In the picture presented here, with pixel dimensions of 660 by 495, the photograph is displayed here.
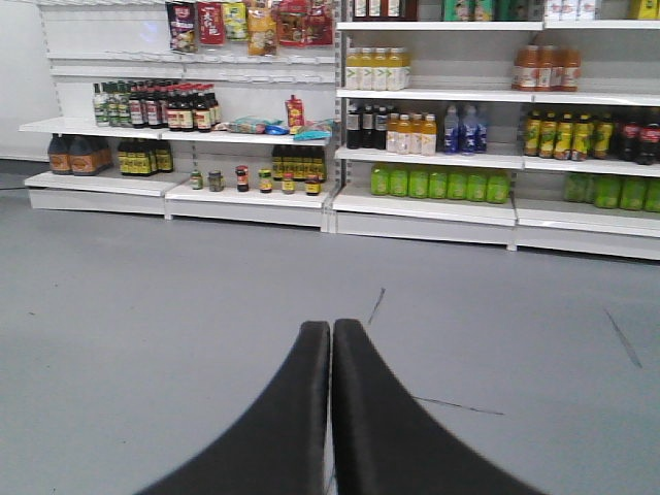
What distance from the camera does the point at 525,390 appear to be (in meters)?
1.504

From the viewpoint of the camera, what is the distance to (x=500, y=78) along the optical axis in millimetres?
2483

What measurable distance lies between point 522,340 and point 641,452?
1.649 feet

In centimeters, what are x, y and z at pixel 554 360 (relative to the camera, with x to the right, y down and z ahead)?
(72.1, 40.8, 163.3)

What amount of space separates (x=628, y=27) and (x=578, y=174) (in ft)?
2.274

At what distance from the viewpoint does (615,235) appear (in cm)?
226.9

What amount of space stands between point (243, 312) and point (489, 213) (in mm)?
1257

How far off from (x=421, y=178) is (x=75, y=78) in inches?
84.34

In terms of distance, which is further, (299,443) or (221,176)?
(221,176)

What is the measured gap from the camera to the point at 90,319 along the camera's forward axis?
1883 mm

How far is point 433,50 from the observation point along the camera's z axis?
2.505 meters

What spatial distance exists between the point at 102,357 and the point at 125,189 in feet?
4.548

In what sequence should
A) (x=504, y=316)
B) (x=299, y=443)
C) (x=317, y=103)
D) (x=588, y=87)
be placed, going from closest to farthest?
1. (x=299, y=443)
2. (x=504, y=316)
3. (x=588, y=87)
4. (x=317, y=103)

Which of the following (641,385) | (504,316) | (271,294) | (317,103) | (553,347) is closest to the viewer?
(641,385)

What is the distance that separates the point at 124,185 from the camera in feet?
9.487

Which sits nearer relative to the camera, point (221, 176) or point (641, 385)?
point (641, 385)

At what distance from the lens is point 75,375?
1.582 m

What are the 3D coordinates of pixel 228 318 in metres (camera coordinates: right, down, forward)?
(-0.364, 0.316, 1.876)

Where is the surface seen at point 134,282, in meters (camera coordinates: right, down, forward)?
(-0.807, 0.209, 2.144)

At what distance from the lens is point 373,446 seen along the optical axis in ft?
0.226

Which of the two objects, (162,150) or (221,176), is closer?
(221,176)

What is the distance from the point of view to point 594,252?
7.637 ft

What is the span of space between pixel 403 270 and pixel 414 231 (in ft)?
1.137
